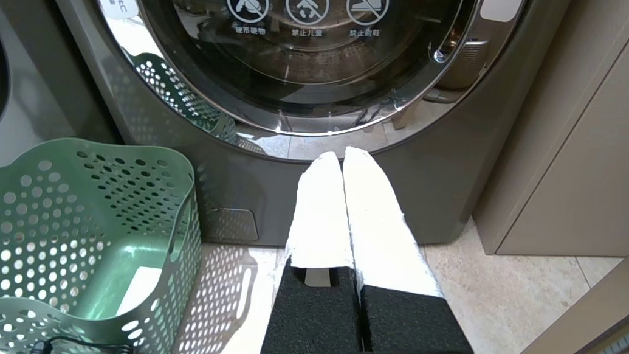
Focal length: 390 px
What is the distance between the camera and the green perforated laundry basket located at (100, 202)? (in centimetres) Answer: 78.5cm
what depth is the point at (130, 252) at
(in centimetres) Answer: 86.2cm
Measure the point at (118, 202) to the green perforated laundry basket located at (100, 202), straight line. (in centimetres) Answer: 3.5cm
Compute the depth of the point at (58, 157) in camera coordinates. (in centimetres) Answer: 69.0cm
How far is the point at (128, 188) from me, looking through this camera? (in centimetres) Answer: 74.6cm
